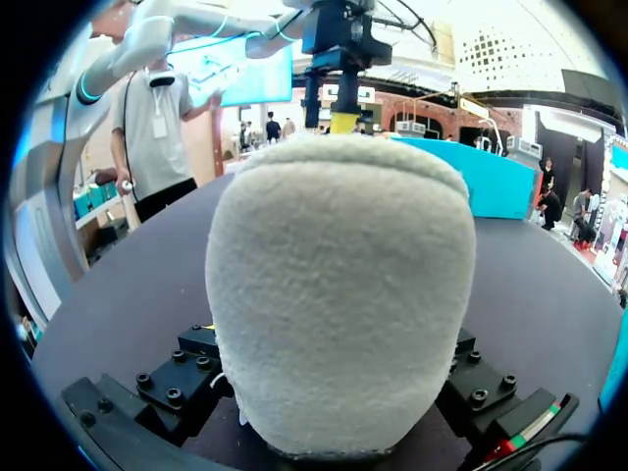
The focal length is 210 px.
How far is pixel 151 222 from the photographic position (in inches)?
13.04

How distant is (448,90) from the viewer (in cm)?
410.8

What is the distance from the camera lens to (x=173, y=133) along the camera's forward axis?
694 millimetres

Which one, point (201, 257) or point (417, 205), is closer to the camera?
point (417, 205)

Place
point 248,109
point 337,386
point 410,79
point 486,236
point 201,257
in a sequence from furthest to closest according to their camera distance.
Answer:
point 410,79, point 248,109, point 486,236, point 201,257, point 337,386

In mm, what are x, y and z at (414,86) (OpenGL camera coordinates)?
(2563, 4558, -4440)

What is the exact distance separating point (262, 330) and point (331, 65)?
0.860 feet

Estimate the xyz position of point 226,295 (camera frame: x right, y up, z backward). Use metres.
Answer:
(-0.025, -0.013, -0.045)

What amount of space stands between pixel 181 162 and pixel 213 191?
519 mm

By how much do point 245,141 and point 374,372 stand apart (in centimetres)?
470.0

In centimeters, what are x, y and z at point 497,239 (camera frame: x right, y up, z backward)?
(28.6, 0.2, -26.3)

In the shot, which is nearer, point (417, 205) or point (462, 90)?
point (417, 205)

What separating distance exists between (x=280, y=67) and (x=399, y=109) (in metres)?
5.160

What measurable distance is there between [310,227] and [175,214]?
470 mm

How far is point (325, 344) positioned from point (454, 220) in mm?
40

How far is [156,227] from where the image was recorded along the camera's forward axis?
0.307m

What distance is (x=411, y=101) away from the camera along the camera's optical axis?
4.662 metres

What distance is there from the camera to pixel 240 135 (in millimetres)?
3714

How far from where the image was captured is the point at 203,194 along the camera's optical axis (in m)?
0.492

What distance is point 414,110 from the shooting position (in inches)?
186.10

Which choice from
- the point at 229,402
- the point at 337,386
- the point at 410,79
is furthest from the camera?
the point at 410,79

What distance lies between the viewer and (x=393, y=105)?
4.806 m

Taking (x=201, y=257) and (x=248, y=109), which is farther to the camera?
(x=248, y=109)
